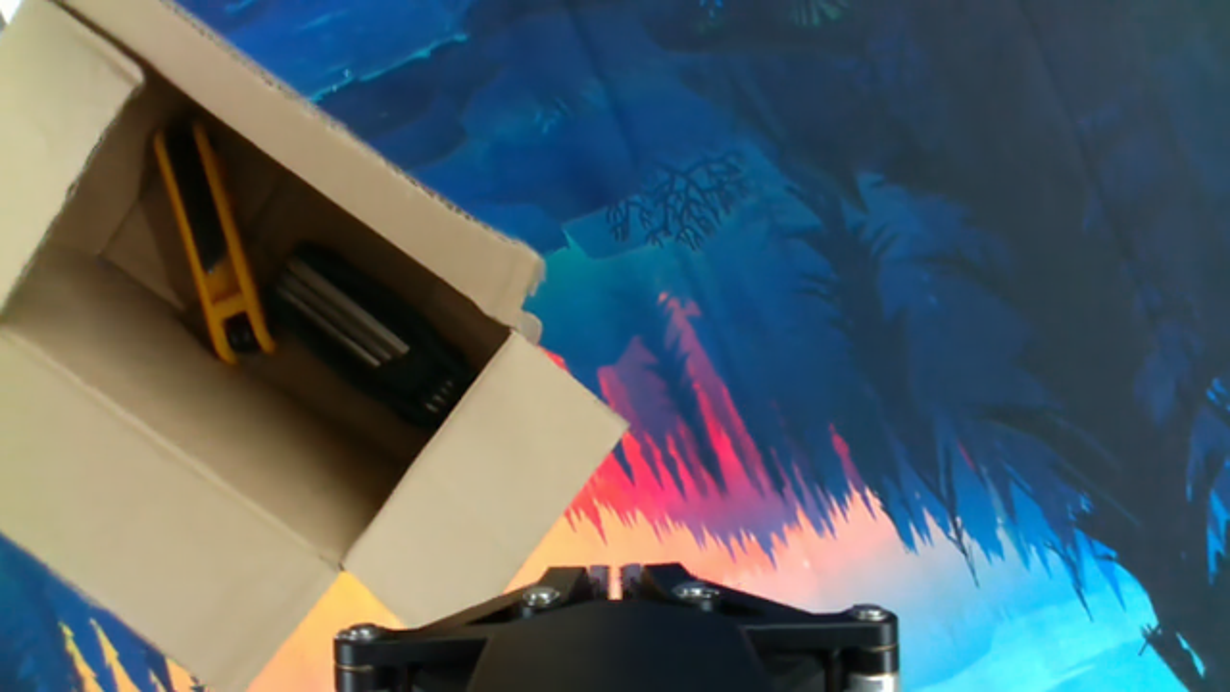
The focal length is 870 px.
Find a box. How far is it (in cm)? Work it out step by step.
Pixel: (206, 481)
Endpoints: (67, 579), (369, 152)
Size in the image = √((369 - 67)² + (579 - 152)²) = 523 px
Real size ≈ 17.2 cm
Depth = focal length × real size / size in the image = 870 × 17.2 / 523 = 28.6 cm
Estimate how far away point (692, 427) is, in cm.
45.9
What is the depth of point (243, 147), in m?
0.444
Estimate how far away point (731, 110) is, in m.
0.456
